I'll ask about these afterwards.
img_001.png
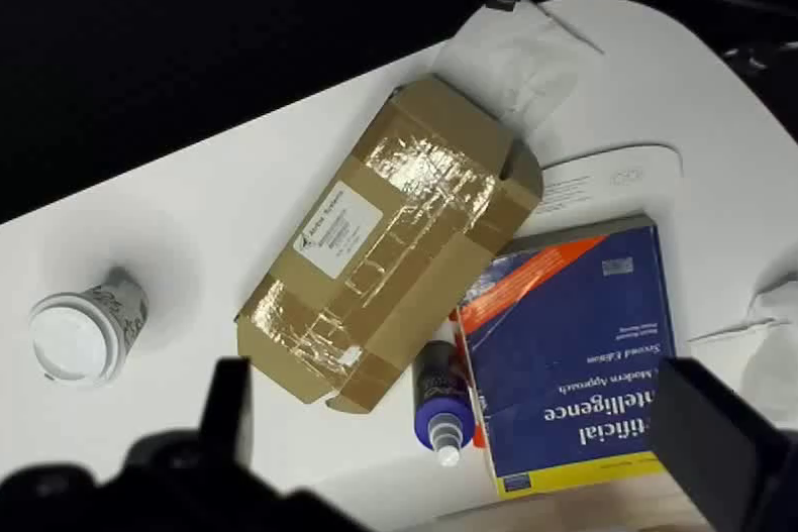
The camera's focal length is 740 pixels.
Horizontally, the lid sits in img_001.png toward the left.
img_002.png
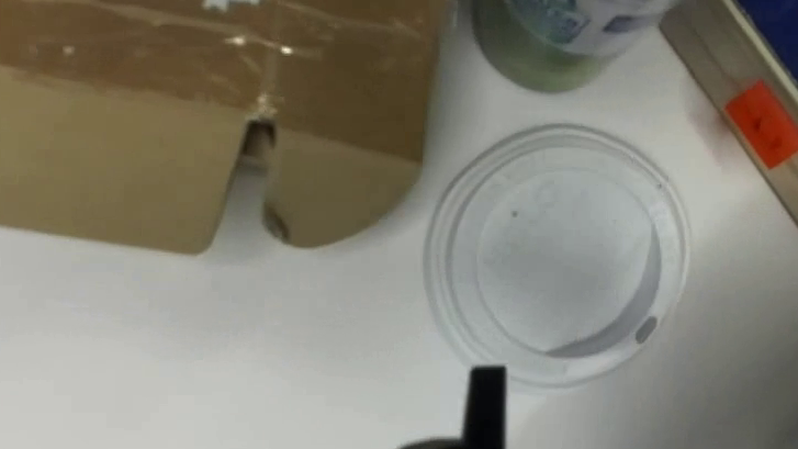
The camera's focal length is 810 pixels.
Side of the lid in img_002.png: right.
